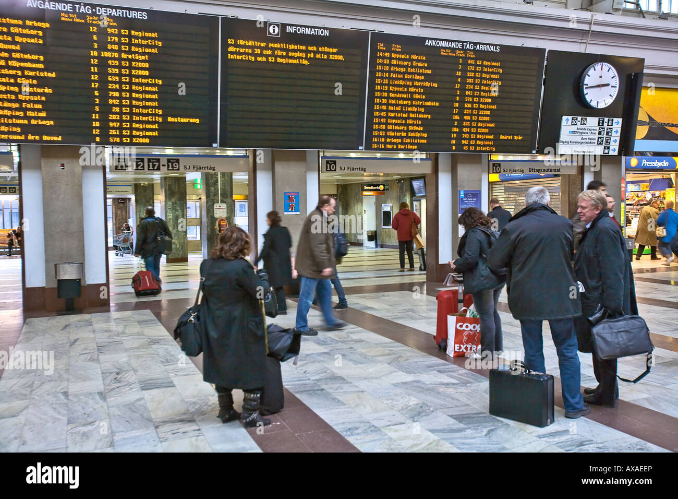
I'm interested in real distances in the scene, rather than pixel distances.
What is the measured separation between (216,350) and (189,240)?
22.6m

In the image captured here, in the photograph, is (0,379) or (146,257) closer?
(0,379)

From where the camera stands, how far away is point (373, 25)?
36.0ft

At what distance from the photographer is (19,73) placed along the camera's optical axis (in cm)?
834

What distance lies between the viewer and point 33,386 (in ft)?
17.5

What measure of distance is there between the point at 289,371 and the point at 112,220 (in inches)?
1083

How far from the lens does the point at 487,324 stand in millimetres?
5801

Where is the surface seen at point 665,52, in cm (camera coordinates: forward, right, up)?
(1341, 745, 450)

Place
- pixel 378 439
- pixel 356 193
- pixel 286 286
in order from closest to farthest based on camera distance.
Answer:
pixel 378 439
pixel 286 286
pixel 356 193

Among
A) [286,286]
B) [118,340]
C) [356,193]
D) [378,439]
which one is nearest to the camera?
[378,439]

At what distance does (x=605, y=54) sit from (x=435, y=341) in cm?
941

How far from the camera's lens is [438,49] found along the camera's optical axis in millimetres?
10633

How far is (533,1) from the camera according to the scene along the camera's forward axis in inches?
492

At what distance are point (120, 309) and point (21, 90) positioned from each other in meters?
3.57

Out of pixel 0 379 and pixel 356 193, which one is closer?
pixel 0 379

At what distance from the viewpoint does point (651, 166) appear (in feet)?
49.9

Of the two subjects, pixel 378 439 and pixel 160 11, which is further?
pixel 160 11

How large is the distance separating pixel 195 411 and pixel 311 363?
163cm

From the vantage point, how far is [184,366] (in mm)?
5914

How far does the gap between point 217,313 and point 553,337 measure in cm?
244

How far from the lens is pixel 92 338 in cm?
733

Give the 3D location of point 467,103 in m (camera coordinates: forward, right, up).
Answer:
(11.11, 2.42, 2.76)

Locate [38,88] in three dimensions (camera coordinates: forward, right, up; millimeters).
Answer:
(8453, -4319, 2307)
